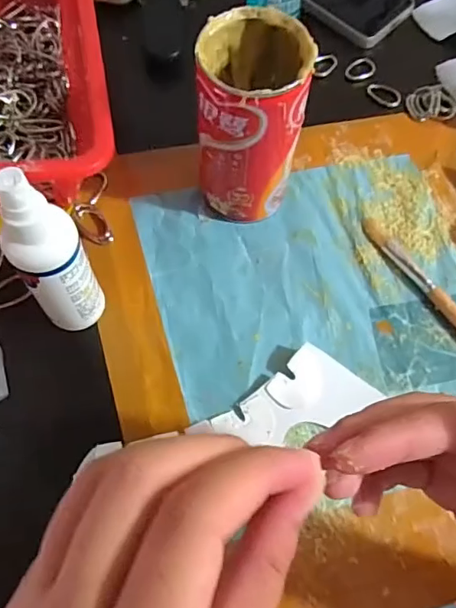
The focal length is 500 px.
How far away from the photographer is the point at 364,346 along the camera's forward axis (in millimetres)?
334

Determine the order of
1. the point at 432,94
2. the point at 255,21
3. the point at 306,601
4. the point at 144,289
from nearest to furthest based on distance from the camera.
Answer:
the point at 306,601 → the point at 255,21 → the point at 144,289 → the point at 432,94

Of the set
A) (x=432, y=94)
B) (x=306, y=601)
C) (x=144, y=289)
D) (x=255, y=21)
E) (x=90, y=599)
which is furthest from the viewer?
(x=432, y=94)

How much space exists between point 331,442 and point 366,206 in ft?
0.843

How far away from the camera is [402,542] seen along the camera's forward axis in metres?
0.284

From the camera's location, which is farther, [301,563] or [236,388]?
[236,388]

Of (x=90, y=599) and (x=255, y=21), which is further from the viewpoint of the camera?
(x=255, y=21)

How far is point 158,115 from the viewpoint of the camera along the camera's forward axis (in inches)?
17.32

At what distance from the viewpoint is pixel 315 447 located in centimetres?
16.1

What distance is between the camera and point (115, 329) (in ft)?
1.095

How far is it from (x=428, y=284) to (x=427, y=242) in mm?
38

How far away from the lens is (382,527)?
287 millimetres

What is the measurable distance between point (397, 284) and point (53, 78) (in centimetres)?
30.0

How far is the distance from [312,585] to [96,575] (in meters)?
0.194

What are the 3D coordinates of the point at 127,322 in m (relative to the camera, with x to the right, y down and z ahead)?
(-0.067, 0.013, 0.336)

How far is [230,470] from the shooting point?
129 millimetres

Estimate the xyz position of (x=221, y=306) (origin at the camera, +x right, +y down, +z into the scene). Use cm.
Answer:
(-0.4, 0.2, 34.1)

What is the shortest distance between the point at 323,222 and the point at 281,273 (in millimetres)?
54

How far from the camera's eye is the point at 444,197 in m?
0.385

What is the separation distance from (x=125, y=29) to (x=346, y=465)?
0.431m

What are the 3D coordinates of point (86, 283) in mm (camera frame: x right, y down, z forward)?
(-83, -12, 298)

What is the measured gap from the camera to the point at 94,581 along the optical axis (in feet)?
0.395
